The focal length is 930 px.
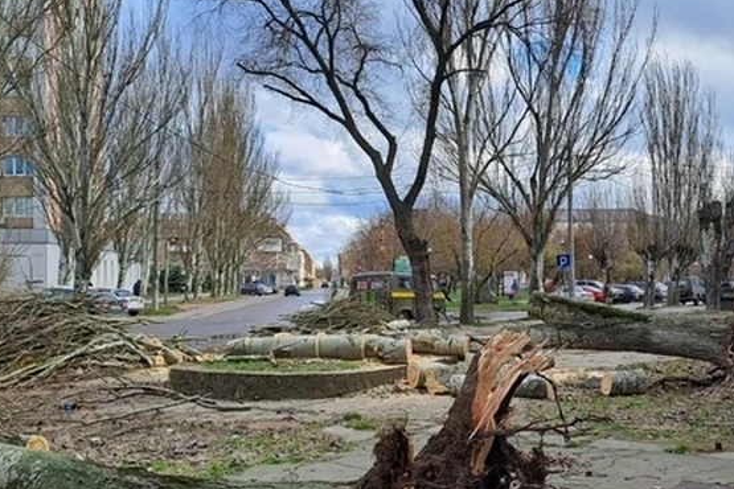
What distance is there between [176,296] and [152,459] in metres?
63.6

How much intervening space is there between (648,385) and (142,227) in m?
39.0

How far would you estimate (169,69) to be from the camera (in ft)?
122

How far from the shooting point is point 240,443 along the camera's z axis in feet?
30.9

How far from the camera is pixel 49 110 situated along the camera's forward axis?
31.5 m

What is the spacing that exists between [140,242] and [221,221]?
312 inches

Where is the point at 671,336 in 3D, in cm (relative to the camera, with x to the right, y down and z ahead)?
(433, 131, 1291)

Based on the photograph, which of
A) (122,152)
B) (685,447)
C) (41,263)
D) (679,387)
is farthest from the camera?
(41,263)

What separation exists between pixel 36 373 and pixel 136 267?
59578 millimetres

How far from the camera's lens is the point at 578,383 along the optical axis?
13469 millimetres

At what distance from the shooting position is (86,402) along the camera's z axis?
12.7 meters

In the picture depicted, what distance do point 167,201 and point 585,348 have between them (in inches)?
1531

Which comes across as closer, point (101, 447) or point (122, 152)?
point (101, 447)

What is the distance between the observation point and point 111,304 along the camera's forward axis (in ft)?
61.5

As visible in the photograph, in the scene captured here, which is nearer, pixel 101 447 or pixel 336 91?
pixel 101 447

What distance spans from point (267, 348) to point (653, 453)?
920cm

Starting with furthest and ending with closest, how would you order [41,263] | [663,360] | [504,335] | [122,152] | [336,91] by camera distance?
[41,263] → [122,152] → [336,91] → [663,360] → [504,335]

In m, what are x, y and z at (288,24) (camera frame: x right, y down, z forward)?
(-2.22, -6.34, 27.20)

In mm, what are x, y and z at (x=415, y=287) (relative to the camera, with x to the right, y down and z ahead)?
(1467, 1279, 27598)

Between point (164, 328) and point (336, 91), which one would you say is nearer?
point (336, 91)

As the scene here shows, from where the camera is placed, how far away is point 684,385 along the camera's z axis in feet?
42.5

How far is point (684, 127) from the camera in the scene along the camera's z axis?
4329 cm

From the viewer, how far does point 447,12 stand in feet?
87.9
